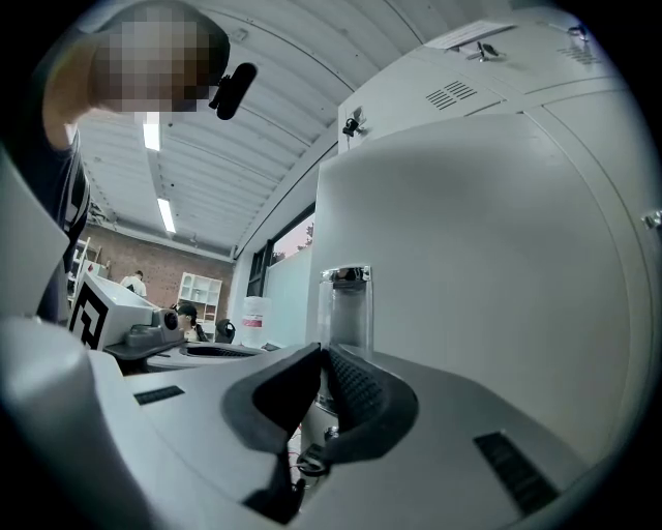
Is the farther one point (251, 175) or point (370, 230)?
point (251, 175)

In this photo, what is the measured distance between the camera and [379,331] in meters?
0.102

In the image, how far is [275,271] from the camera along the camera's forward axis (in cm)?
245.6

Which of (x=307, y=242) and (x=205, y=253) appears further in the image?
(x=205, y=253)

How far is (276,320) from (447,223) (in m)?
2.228

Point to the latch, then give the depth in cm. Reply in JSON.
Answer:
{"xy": [348, 300], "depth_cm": 11.5}

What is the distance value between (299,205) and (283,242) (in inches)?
30.38

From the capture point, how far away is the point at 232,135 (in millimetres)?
1219

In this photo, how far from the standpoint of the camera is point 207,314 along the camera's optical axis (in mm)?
3179

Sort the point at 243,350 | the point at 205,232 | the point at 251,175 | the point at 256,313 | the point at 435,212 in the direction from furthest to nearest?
the point at 205,232
the point at 251,175
the point at 256,313
the point at 243,350
the point at 435,212

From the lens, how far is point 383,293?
106 millimetres

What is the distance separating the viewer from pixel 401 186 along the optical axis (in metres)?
0.112

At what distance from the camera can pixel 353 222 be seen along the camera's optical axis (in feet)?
0.419

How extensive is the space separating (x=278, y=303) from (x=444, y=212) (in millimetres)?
2206

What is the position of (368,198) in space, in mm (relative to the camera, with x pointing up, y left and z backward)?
(59, -34, -125)

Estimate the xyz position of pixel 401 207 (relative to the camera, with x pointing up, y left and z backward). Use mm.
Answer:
(46, -57, -110)

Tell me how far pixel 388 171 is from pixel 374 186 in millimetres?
19

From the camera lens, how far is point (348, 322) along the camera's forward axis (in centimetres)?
11.2
